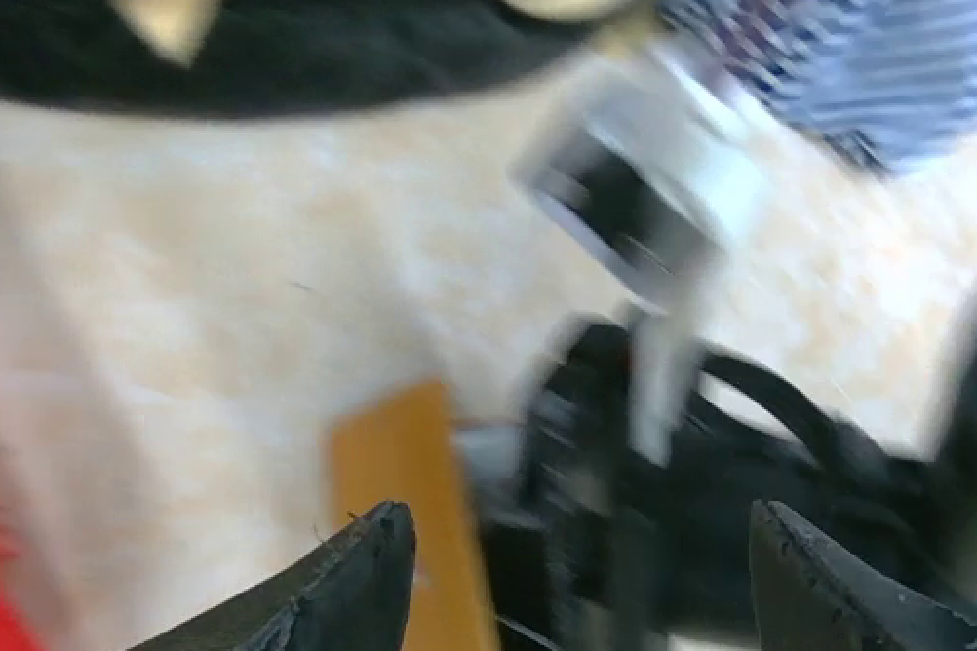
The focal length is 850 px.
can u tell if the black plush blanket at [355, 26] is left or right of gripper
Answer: left
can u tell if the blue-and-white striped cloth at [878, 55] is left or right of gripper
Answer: right
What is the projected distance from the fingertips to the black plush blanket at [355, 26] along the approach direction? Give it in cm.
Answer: 21.7 centimeters
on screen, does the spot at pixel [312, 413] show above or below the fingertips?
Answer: above
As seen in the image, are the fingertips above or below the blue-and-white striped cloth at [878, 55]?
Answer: below
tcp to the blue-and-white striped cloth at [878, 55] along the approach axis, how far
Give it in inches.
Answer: 11.5 inches
